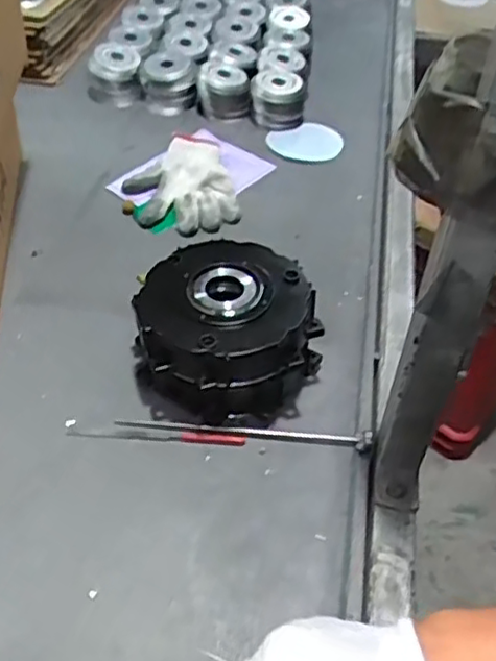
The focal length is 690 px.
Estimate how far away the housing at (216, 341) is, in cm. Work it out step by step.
Opposite edges: (137, 330), (324, 330)
Actual span ≈ 19.4 cm
Span in pixels = 324 − 137 = 187 px
Distance = focal length × actual span / span in pixels = 690 × 19.4 / 187 = 71.6 cm
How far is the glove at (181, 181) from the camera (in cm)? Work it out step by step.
Opposite edges: (121, 187), (233, 187)
Actual span ≈ 15.6 cm
Span in pixels = 233 − 121 = 112 px
Distance = focal length × actual span / span in pixels = 690 × 15.6 / 112 = 96.1 cm
